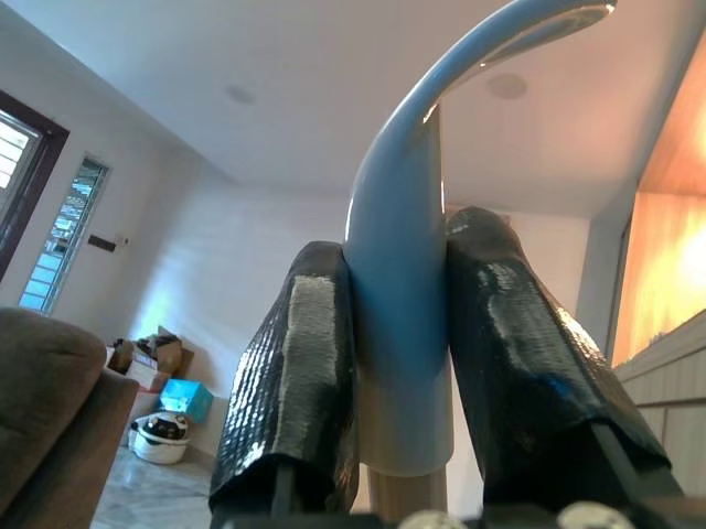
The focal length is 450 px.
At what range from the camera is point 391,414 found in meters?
0.09

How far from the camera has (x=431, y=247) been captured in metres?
0.08

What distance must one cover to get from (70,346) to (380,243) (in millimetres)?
1022

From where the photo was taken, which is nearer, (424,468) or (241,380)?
(241,380)

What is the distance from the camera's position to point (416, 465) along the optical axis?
0.304ft

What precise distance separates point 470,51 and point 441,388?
0.06 m

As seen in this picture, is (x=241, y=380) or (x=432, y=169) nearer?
(x=241, y=380)

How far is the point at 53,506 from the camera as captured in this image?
0.85 m

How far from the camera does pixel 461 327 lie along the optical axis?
0.247 feet

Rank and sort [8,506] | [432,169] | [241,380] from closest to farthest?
[241,380], [432,169], [8,506]

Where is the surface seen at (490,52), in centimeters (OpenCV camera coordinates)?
(2.3, -3.4, 7.4)

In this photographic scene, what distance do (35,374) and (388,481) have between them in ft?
3.29

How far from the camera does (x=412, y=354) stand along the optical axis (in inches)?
3.30

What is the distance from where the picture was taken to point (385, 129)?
0.08 m

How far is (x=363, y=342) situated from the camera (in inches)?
3.39

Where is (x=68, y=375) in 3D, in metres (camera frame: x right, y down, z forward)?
(-0.566, 0.236, 0.875)

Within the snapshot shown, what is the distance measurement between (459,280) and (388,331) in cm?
1.7

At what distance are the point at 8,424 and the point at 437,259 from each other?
1.03m

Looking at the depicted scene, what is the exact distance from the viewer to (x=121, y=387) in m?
0.95

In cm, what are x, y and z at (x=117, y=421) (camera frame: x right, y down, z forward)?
(-50.4, 35.2, 93.9)

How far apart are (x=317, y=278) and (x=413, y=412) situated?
0.04m

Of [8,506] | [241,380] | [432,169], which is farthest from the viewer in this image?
[8,506]
